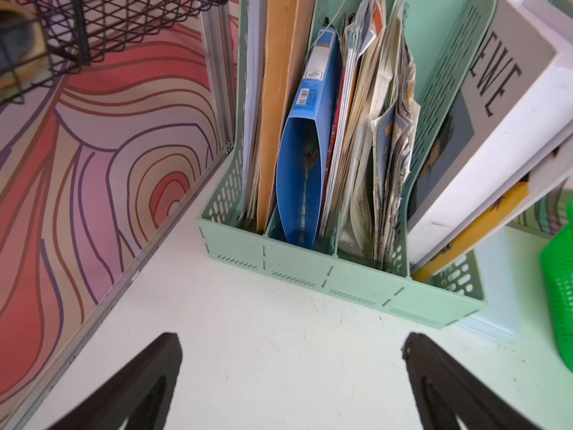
Between the point at (352,109) and the point at (252,329), how far is it?
[A] 4.5 centimeters
[B] 8.0 centimeters
[C] 14.3 centimeters
[D] 25.4 centimeters
D

Between the point at (258,382) and the point at (308,416), how far is it?
[A] 29.4 centimeters
[B] 13.5 centimeters
[C] 6.2 centimeters
[D] 64.2 centimeters
C

Between the point at (184,235) and the point at (117,257), how far is it?
[A] 4.6 centimeters
[B] 15.8 centimeters
[C] 2.5 centimeters
[D] 8.5 centimeters
D

How much distance separates the camera from the point at (252,329)?
[A] 17.5 centimeters
[B] 6.1 centimeters
[C] 29.6 centimeters
[D] 10.3 centimeters
C

How far away from the viewer does the point at (308,416) sit?
[A] 47.7 centimeters
[B] 25.2 centimeters
B

